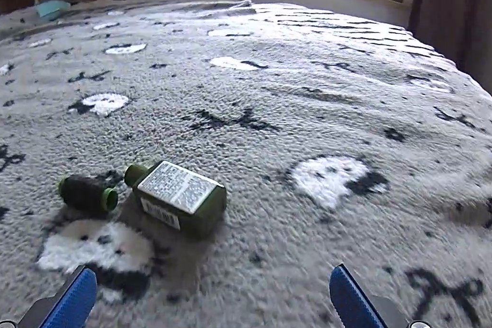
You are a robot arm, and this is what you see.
Operator: 9 centimetres of clearance, enough for the large bottle seen at <172, 194>?
Robot: Yes.
Operator: How far away does the large bottle seen at <172, 194> sit from the point where this was shot? Use a full sentence.
Robot: From the look of it, the large bottle seen at <172, 194> is 20.7 centimetres from the camera.
